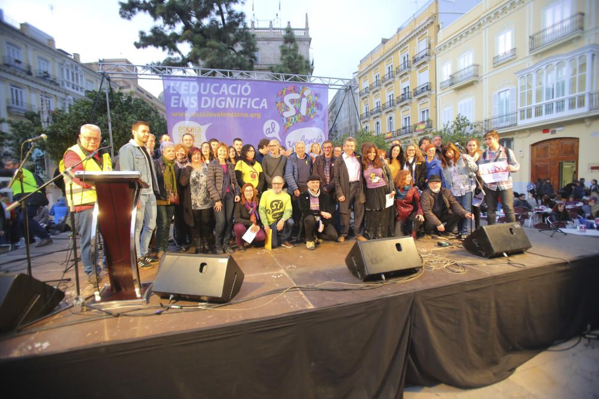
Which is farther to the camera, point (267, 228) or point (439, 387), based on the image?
point (267, 228)

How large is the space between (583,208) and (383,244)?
9019 mm

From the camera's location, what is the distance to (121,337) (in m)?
1.73

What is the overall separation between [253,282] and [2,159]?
1995 cm

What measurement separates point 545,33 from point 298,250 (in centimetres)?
1785

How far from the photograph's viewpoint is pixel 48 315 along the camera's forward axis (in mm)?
2066

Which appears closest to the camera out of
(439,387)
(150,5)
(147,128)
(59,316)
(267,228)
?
(59,316)

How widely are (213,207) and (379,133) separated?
2593 cm

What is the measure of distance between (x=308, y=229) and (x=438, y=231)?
2.18 meters

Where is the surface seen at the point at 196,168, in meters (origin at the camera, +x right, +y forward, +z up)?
(-1.37, 3.80, 0.41)

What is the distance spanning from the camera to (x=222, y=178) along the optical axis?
382 cm

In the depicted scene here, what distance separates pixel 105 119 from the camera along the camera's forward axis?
1164 centimetres

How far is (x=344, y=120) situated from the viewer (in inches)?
1351

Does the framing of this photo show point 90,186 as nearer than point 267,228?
Yes

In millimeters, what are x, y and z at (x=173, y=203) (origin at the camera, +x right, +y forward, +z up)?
(-1698, 3857, -48)

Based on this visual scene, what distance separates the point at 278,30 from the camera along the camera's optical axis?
25.9 meters

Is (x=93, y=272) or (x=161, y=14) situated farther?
(x=161, y=14)

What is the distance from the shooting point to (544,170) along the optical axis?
48.0 ft

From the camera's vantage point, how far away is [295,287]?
245 cm

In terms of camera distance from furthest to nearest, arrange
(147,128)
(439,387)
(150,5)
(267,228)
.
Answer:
1. (150,5)
2. (267,228)
3. (147,128)
4. (439,387)

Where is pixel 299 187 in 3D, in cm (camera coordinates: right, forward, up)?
(0, 452, 19)

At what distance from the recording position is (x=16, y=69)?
769 inches

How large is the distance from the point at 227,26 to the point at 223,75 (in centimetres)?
1157
